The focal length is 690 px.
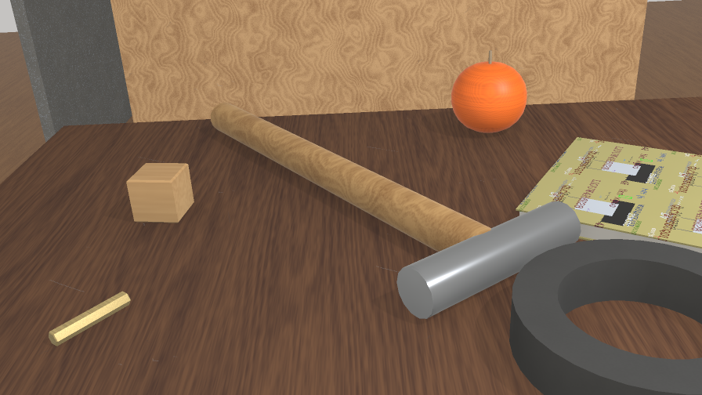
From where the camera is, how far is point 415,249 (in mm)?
402

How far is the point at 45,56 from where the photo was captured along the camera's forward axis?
2.163 m

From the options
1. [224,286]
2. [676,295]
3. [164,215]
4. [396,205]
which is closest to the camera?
[676,295]

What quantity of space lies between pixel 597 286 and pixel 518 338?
2.59 inches

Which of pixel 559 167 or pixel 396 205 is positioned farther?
pixel 559 167

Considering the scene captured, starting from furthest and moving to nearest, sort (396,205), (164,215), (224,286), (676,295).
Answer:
(164,215) → (396,205) → (224,286) → (676,295)

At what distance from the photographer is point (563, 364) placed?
0.273 meters

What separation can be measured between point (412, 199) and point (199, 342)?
0.147 metres

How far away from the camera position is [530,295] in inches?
12.29

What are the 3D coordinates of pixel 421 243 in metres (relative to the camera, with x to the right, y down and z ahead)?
(0.042, 0.027, 0.408)

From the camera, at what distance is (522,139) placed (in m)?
0.551

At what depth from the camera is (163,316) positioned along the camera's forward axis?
1.158 feet

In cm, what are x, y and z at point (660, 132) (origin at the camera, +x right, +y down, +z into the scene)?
(24.6, -5.2, 55.2)

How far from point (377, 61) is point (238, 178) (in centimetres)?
38.0

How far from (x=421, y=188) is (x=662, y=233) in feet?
0.514

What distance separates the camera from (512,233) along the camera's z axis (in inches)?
14.25

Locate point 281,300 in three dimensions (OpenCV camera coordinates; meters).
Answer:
(-0.036, 0.054, 0.361)

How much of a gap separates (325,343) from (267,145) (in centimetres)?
22.5

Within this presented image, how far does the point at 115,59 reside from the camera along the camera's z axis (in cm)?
279.1

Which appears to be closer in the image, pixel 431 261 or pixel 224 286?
pixel 431 261

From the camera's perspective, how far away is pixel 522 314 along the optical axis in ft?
0.982
